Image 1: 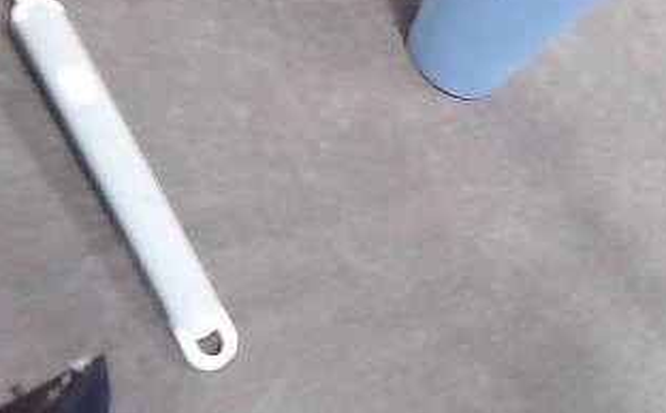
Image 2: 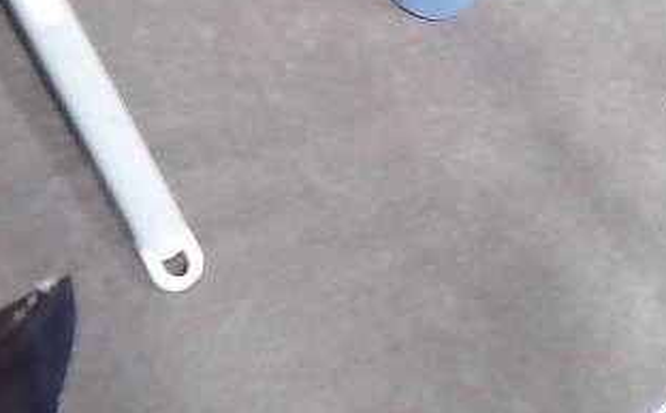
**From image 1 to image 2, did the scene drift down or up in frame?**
Up

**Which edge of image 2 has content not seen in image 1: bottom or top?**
Bottom

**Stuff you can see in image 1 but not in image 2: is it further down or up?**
Up

